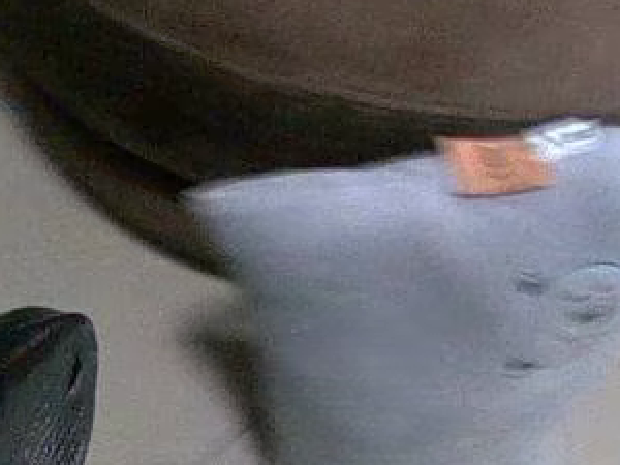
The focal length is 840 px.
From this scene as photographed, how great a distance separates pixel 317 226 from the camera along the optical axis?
431mm

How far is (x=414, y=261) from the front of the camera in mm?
433

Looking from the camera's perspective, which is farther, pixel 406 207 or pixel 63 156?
pixel 63 156

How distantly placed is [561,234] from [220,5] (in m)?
0.223

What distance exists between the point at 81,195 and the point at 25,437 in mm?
796

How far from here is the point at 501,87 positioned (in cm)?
46.9

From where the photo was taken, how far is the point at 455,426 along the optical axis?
0.494 m

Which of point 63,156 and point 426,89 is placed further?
point 63,156

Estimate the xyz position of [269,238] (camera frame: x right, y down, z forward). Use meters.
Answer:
(-0.020, 0.003, 0.430)

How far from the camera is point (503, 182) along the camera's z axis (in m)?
0.442

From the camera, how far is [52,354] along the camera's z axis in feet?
0.282

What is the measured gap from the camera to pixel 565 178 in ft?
1.459

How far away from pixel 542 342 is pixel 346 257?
4.91 inches

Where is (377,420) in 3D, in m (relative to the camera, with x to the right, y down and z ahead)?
(0.040, 0.109, 0.485)

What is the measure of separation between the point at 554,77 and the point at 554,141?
0.041 meters

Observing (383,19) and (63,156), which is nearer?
(383,19)

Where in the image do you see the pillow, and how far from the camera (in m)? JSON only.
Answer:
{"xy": [443, 339], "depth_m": 0.451}

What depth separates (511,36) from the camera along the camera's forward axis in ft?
1.529
